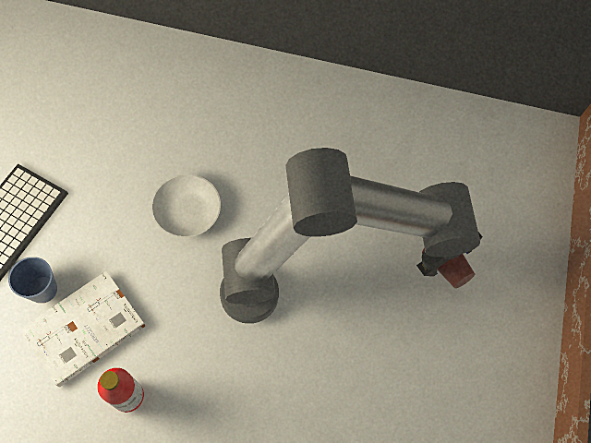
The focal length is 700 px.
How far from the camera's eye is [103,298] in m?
1.383

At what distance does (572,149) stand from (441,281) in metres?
0.456

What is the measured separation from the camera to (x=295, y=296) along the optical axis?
143.1cm

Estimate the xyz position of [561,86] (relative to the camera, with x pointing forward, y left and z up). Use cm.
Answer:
(154.1, -58.8, 29.9)

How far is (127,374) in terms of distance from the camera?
1229 millimetres

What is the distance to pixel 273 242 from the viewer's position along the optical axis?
3.581ft

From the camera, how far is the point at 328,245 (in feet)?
4.846

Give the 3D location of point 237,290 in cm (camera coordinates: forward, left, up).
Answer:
(122.8, 10.2, -12.1)

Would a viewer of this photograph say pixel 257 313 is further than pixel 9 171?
No

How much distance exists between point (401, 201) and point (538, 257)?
0.579 m

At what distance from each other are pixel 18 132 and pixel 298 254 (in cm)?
68.1

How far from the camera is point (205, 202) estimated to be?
1495 mm

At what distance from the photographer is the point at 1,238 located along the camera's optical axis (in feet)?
4.700

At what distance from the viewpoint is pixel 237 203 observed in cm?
150.4

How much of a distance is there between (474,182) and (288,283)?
476mm

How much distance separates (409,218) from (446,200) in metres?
0.100

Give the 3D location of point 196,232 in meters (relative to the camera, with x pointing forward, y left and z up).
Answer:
(1.456, 0.207, -0.022)

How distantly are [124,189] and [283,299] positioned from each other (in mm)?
421

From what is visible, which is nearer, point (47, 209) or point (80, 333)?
point (80, 333)

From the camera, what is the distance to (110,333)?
135.7 cm
